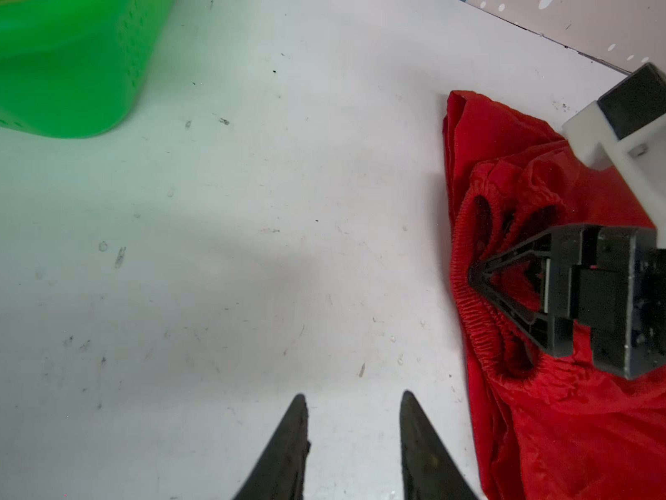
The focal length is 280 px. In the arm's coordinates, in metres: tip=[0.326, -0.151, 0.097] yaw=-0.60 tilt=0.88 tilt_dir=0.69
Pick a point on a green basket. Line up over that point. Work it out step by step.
Green basket: at (50, 36)
Spot straight below the gripper: (304, 385)
Gap right in the picture ~ -0.111 m
Gap up in the picture ~ 0.111 m
Picture right, in the arm's axes = (cos(yaw), sin(yaw)) = (cos(-0.60), sin(-0.60)) = (0.825, -0.565)
Picture up, in the arm's axes = (-sin(yaw), cos(yaw)) = (0.565, 0.825)
Move = gap right * picture right + gap up * picture up = -0.111 * (0.825, -0.565) + 0.111 * (0.565, 0.825) = (-0.029, 0.154) m
New position = tip + move = (0.326, -0.151) + (-0.029, 0.154) = (0.297, 0.003) m
Length of the move = sqrt((-0.029)**2 + 0.154**2) = 0.157 m
Already lined up (within 0.02 m)? 0.157 >= 0.02, so no
